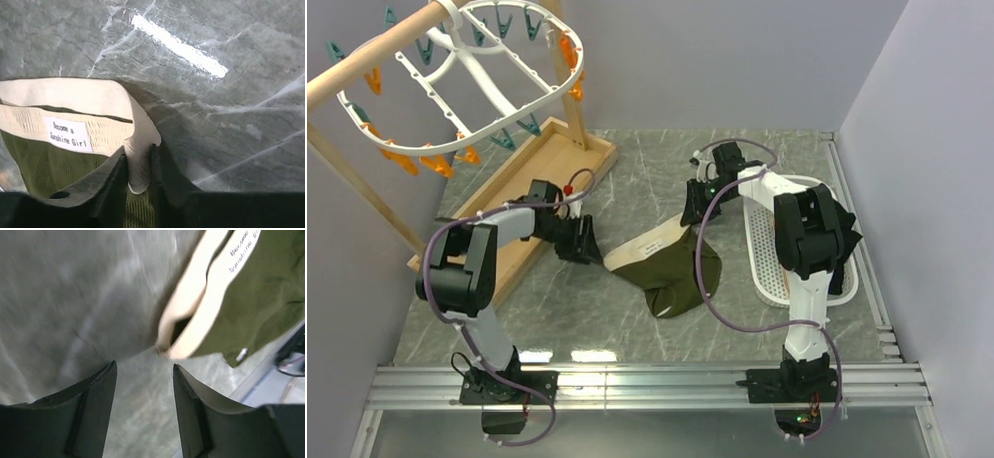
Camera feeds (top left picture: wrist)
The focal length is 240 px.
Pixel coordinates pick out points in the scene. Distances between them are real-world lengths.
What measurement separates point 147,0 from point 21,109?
6.77 inches

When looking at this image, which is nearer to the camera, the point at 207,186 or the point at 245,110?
the point at 245,110

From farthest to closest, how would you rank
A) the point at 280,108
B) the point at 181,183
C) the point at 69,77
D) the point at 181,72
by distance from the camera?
1. the point at 69,77
2. the point at 181,72
3. the point at 280,108
4. the point at 181,183

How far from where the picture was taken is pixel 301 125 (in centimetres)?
10.9

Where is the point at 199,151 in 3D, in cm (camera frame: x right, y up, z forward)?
(2.8, -2.3, 14.8)

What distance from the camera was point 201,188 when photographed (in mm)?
157

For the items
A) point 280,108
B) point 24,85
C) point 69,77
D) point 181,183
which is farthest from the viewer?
point 24,85

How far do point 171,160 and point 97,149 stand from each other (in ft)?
0.321

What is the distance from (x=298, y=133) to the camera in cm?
11.2

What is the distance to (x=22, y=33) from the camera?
0.211 m

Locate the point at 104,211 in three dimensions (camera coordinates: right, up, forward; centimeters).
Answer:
(-1.6, -3.2, 7.9)

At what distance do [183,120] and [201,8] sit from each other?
62 millimetres

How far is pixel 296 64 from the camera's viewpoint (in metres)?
0.102

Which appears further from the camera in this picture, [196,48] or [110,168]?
[196,48]

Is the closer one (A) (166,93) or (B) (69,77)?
(A) (166,93)

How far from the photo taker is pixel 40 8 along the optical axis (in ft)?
0.608

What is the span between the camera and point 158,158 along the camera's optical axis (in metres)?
0.117

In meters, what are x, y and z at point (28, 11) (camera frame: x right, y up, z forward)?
(-0.101, 0.084, 0.195)

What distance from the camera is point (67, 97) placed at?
0.199 m

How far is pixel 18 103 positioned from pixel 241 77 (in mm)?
213

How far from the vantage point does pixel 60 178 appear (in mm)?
227

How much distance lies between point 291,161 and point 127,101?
0.099 meters

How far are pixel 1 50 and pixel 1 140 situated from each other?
15.8cm
